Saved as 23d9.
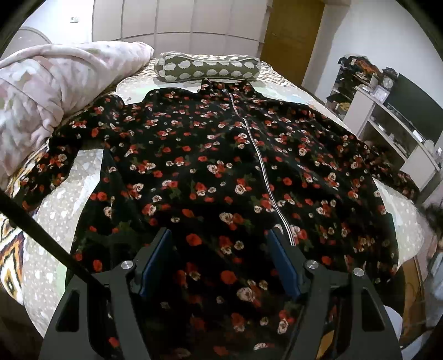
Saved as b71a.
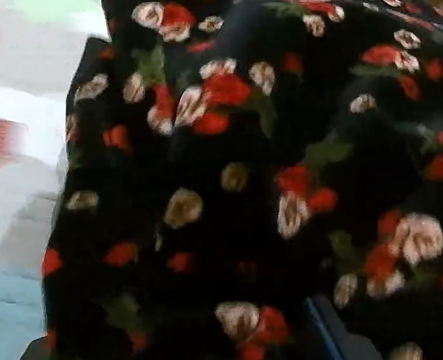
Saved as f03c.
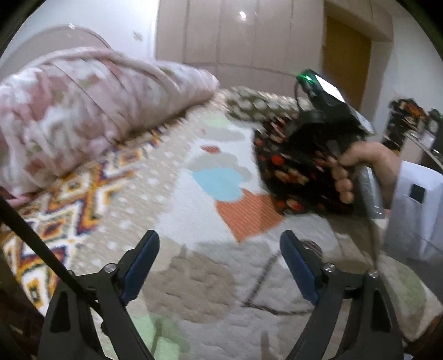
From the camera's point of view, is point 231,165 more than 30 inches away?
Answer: No.
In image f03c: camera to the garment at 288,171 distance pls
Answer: About 8.6 inches.
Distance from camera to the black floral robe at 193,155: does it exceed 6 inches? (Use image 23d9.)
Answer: Yes.
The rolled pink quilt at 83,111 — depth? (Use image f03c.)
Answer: About 10.2 inches.
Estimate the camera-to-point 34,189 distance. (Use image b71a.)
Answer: About 7.5 inches.
